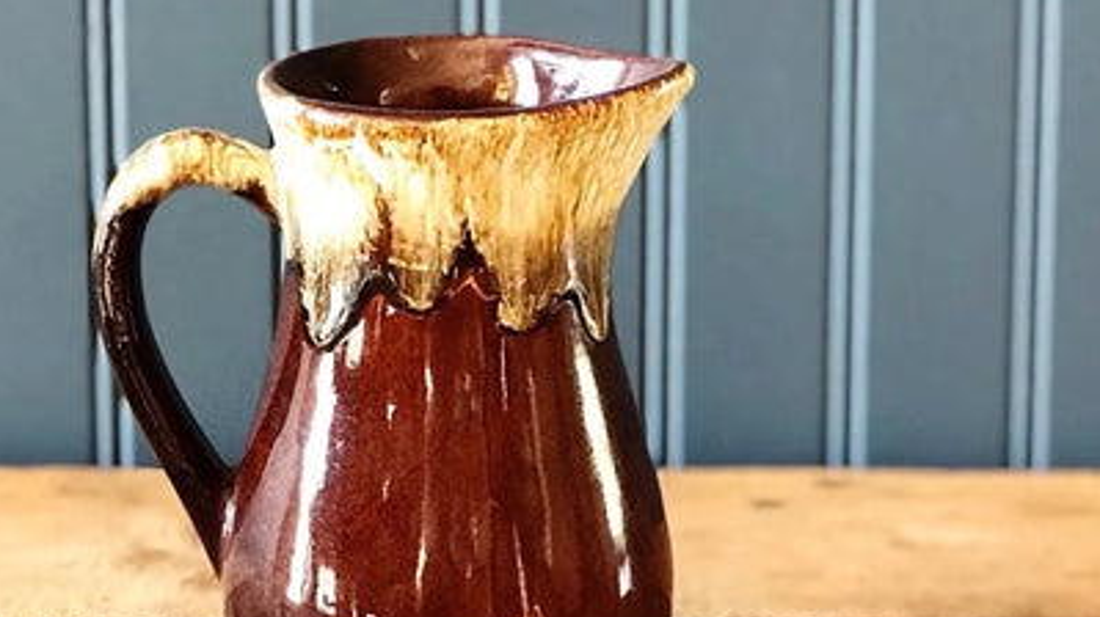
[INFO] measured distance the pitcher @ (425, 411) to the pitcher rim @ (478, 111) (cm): 6.3
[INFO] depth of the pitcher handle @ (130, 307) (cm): 69.9
